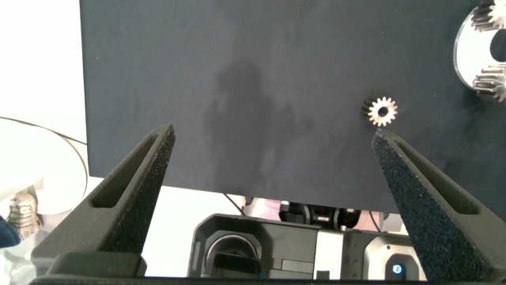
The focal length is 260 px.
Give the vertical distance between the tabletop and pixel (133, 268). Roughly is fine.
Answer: 0.33 m
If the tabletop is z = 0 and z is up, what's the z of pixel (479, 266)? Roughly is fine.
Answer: 0.33 m
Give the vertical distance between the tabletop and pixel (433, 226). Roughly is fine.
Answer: 0.31 m
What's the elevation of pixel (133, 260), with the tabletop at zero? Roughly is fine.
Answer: 0.33 m
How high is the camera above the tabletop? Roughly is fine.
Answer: 0.38 m
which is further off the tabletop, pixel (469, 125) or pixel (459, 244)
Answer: Pixel (459, 244)
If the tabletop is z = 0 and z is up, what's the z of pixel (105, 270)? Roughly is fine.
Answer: 0.33 m
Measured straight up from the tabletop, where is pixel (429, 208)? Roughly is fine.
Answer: 0.31 m
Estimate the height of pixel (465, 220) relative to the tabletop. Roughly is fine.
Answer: 0.32 m
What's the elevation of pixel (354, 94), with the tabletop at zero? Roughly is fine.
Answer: 0.00 m
